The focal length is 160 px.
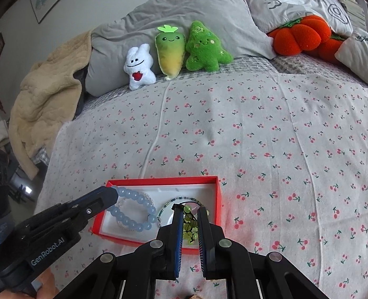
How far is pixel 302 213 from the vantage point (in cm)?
17.1

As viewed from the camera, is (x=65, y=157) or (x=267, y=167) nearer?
(x=267, y=167)

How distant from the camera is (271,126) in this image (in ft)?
0.965

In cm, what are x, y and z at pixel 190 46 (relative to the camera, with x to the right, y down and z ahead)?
(1.7, -36.6, 49.7)

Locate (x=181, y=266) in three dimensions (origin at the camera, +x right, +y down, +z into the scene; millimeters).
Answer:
(-5, 155, 177)

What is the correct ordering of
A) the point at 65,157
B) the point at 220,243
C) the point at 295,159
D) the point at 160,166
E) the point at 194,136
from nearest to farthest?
the point at 220,243 → the point at 295,159 → the point at 160,166 → the point at 194,136 → the point at 65,157

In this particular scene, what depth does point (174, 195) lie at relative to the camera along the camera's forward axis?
21.9 cm

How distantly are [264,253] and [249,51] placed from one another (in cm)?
68.9

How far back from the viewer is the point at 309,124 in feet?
0.872

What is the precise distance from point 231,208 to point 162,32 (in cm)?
62.6

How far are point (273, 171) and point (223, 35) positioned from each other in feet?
1.807

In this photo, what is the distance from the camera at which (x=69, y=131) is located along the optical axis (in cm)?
56.9

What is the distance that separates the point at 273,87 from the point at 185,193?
32.4 centimetres

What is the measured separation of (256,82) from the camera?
354 millimetres

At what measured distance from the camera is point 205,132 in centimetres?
32.3

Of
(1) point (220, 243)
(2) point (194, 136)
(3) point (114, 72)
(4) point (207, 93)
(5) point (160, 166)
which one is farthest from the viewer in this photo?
(3) point (114, 72)

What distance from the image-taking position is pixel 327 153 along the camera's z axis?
0.699 ft

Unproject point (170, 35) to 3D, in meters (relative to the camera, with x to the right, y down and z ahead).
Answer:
(-0.052, -0.417, 0.486)

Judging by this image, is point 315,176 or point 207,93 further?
point 207,93

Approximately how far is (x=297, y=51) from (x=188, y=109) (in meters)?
0.566

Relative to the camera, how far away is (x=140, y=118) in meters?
0.417

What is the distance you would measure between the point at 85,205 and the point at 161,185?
121 millimetres

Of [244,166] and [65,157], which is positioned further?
[65,157]
